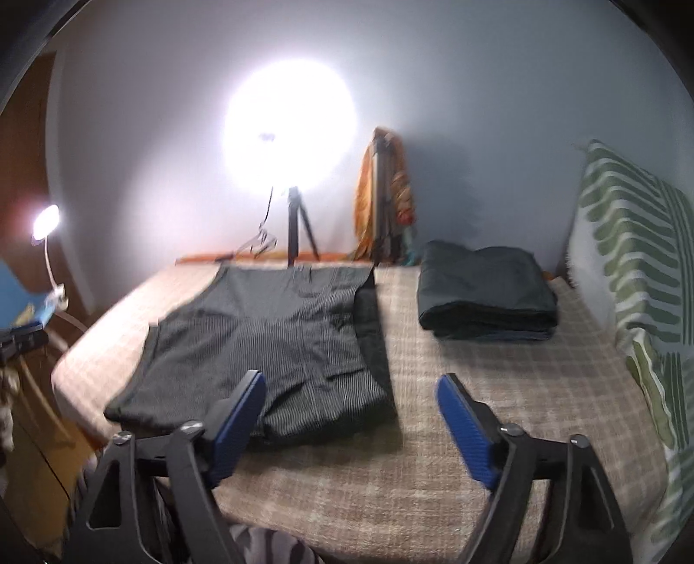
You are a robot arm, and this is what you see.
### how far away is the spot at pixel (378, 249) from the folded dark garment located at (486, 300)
~30.6 centimetres

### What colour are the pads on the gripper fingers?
Blue

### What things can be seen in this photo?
There are dark garments on a checked padded surface, a bright round light on a stand, a smaller lamp, an orange cloth, patterned fabric on the right, and two gripper arms.

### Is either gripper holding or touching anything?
No, both grippers are open and don't appear to be holding anything.

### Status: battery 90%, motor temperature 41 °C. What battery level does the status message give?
The battery level is 90%.

